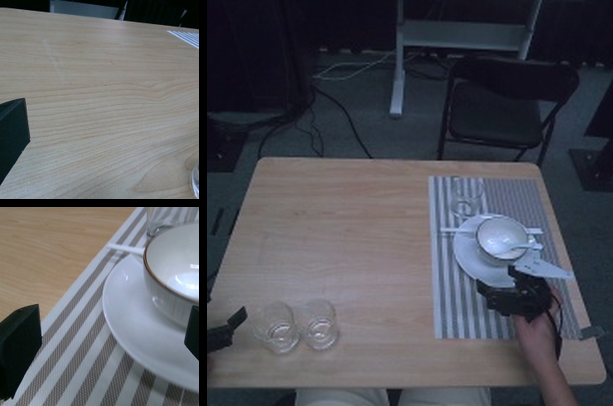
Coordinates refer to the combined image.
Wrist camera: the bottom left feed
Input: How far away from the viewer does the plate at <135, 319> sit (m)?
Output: It's 0.198m away.
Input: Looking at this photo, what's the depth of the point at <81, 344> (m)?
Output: I'd estimate 0.192m.
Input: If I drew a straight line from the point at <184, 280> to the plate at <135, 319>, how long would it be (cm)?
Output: roughly 7.0cm
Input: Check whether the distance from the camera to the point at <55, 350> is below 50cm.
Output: yes
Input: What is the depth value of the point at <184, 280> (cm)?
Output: That's 20.3cm.
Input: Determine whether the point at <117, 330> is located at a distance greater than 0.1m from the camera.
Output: yes
